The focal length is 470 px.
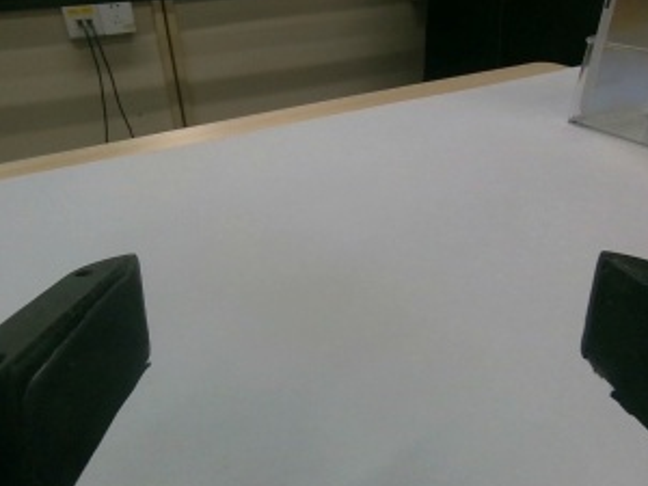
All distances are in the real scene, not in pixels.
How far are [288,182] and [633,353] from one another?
28.1 centimetres

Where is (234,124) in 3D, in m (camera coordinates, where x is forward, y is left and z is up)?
(0.500, 0.096, 0.127)

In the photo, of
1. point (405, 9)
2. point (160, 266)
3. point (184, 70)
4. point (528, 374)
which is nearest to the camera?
point (528, 374)

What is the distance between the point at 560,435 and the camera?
0.17 m

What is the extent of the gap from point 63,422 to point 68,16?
139.9 centimetres

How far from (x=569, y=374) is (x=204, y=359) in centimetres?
15.6

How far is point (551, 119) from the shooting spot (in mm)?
442

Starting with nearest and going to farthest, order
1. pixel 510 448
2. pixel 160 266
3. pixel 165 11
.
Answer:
pixel 510 448
pixel 160 266
pixel 165 11

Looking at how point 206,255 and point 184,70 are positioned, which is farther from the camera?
point 184,70

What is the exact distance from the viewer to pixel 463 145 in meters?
0.39

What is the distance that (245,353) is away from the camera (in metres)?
0.21

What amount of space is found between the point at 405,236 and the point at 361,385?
115 millimetres

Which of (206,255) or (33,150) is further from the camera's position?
(33,150)

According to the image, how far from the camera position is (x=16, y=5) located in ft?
3.49

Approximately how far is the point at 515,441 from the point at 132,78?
1425 millimetres

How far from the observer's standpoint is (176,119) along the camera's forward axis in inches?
57.60

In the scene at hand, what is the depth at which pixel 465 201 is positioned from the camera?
31.7cm

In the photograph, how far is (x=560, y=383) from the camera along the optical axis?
19.3 centimetres

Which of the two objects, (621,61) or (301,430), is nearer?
(301,430)

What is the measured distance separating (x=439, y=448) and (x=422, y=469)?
1.1 cm

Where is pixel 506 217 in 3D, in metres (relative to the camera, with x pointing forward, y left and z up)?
(0.301, -0.117, 0.017)

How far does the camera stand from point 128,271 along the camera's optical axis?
0.281 feet

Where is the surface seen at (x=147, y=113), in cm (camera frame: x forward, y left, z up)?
(140.5, 53.2, 39.2)
